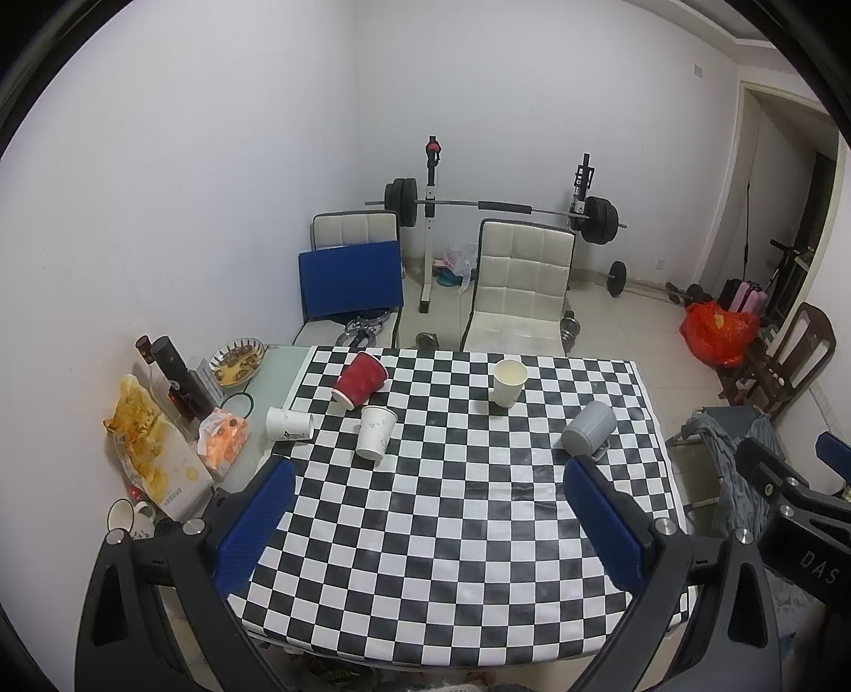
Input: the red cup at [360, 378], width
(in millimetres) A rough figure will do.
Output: roughly 83 mm
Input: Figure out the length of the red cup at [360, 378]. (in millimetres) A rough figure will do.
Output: roughly 124 mm
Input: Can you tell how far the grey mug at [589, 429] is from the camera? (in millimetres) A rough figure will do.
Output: roughly 569 mm
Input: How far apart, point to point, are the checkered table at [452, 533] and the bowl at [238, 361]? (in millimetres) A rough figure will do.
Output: roughly 696 mm
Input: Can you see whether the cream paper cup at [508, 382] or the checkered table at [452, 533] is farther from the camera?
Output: the cream paper cup
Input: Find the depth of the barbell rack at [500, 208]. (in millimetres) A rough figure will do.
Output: roughly 1892 mm
